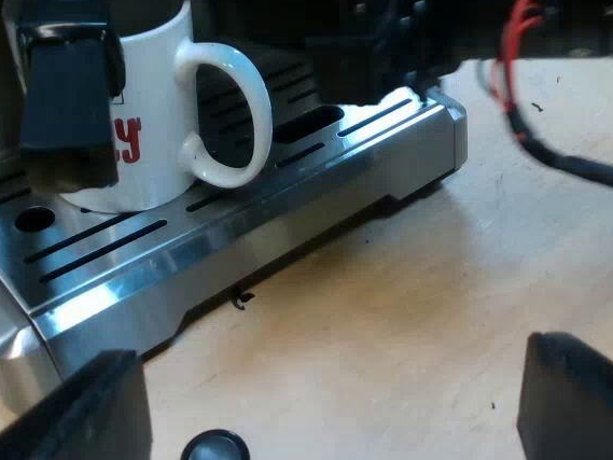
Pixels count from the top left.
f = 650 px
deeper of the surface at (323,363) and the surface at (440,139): surface at (440,139)
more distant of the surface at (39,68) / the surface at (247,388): surface at (247,388)
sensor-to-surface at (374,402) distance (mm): 327
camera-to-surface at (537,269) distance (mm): 403
